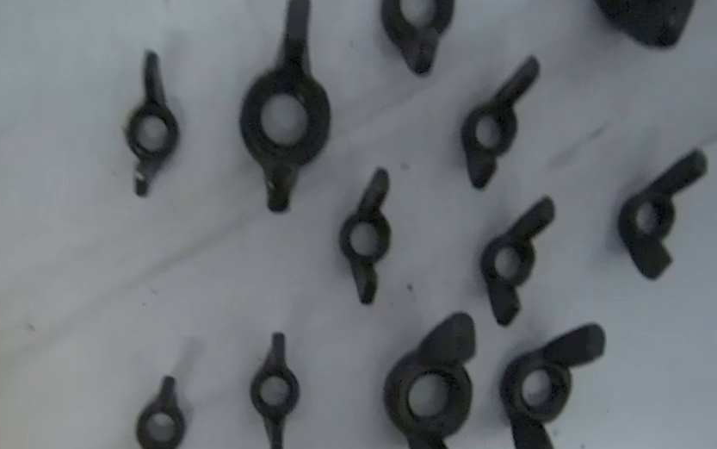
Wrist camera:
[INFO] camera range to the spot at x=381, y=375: 6 inches
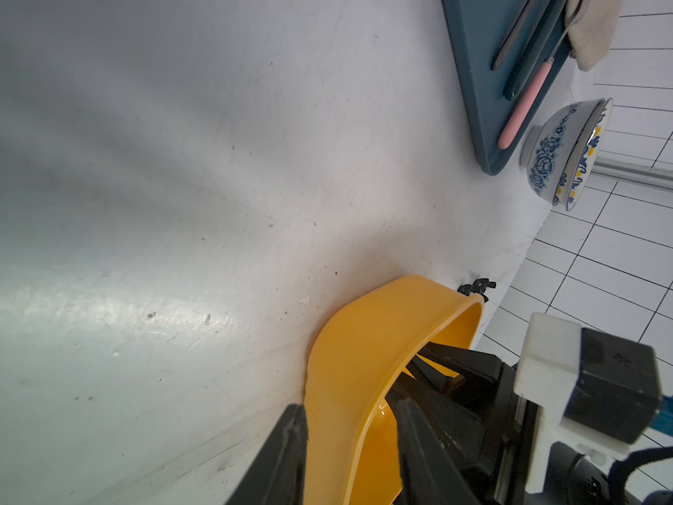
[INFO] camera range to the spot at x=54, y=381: 4 inches
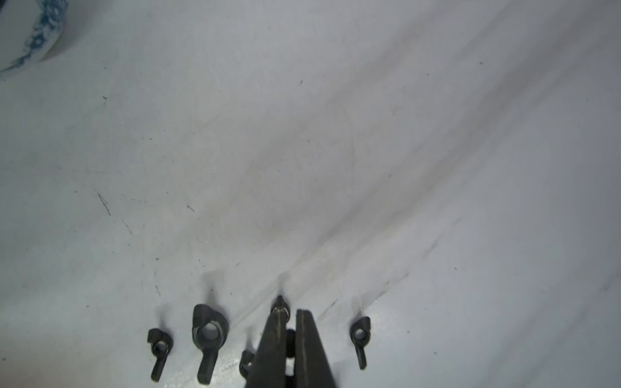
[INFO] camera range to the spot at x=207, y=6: 5 inches
